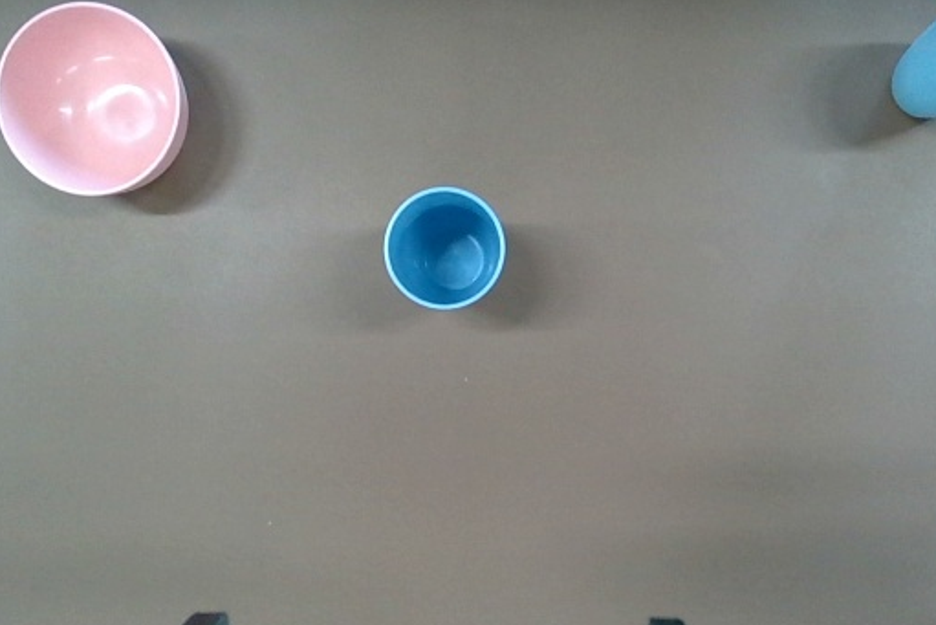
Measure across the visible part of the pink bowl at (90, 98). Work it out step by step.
Physical size ≈ 13.4 cm
Opposite edges: (10, 144), (170, 55)
Apparent size = sqrt((170 - 10)^2 + (144 - 55)^2) = 183 px
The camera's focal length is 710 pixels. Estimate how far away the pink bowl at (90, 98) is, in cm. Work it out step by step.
Depth = focal length * physical size / apparent size = 710 * 13.4 / 183 = 52.0 cm
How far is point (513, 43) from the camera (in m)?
0.55
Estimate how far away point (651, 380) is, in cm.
57.1
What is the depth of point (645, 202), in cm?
55.8
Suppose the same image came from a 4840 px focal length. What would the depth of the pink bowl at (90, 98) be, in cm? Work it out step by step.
Depth = focal length * physical size / apparent size = 4840 * 13.4 / 183 = 354.4 cm
